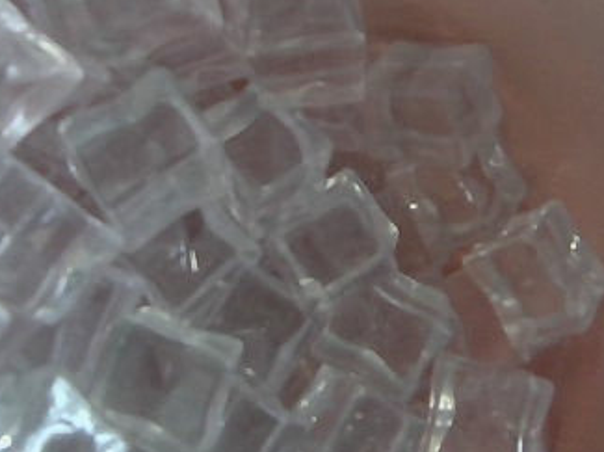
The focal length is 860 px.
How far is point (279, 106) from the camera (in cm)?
17.2
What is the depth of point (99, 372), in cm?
16.0
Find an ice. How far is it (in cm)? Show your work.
Position in the image: (485, 419)
Edge pixels: (428, 417), (542, 434)
Size in the image = sqrt((542 - 428)^2 + (434 - 417)^2) = 115 px
Real size ≈ 2.6 cm
Distance = focal length * real size / size in the image = 860 * 2.6 / 115 = 19.4 cm
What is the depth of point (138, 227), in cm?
16.2
